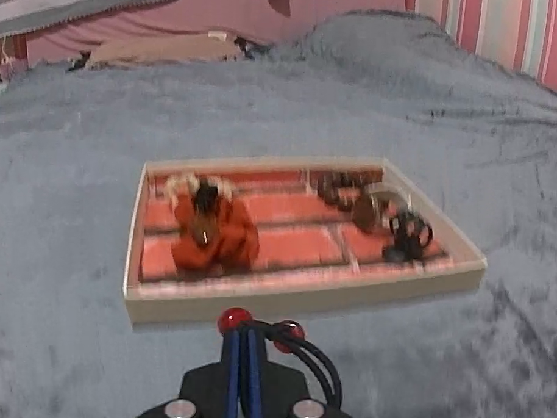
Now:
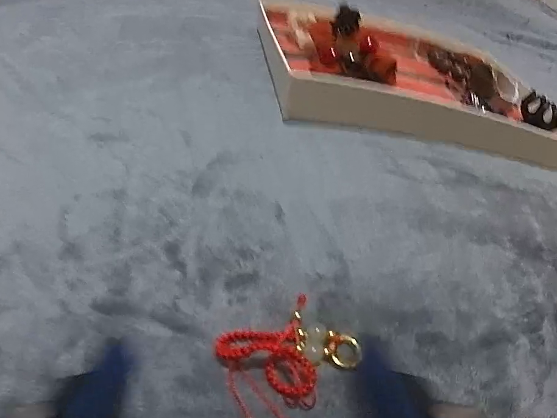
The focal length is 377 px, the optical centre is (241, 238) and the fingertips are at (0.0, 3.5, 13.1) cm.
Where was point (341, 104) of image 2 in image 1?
[176, 308]
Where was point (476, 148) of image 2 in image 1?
[330, 310]
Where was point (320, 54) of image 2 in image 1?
[186, 231]
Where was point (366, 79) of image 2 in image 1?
[210, 267]
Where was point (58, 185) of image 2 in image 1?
out of view
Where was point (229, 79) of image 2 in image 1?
[99, 277]
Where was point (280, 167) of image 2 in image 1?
[115, 383]
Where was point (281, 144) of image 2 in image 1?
[122, 357]
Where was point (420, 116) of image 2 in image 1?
[256, 303]
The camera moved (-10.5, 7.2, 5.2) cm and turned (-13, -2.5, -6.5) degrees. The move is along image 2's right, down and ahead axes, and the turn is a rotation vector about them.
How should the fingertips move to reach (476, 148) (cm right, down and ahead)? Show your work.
Same point in image 1: (330, 310)
Lens distortion: too large to triangulate
Depth ≈ 25.1 cm
Right of the camera ≈ 18.7 cm
Down from the camera ≈ -7.1 cm
From the fingertips = (right, down, depth) - fingertips = (18.7, -7.1, 25.1) - (0.0, 3.5, 13.1) = (18.7, -10.6, 12.0) cm
Between the fingers? no
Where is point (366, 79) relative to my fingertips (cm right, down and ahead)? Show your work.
Same point in image 1: (210, 267)
Lens distortion: too large to triangulate
Depth ≈ 27.5 cm
Right of the camera ≈ 10.2 cm
Down from the camera ≈ -12.9 cm
From the fingertips = (right, down, depth) - fingertips = (10.2, -12.9, 27.5) - (0.0, 3.5, 13.1) = (10.2, -16.4, 14.4) cm
Between the fingers? no
